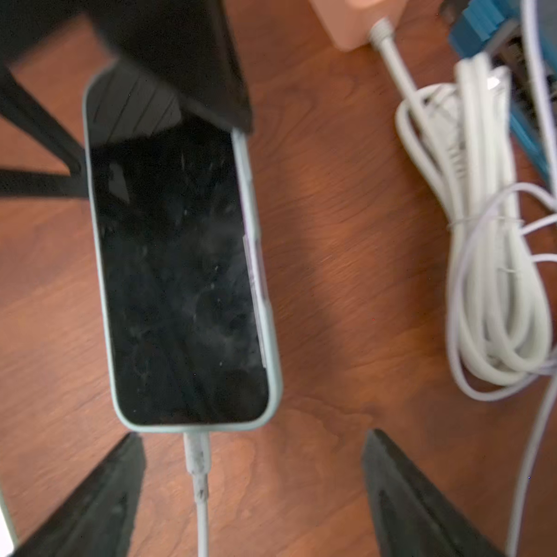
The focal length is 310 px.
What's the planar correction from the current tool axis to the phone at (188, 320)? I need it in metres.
It's 0.027m to the left and 0.021m up in the gripper's frame.
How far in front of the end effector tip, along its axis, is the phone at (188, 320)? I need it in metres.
Around 0.035m forward.
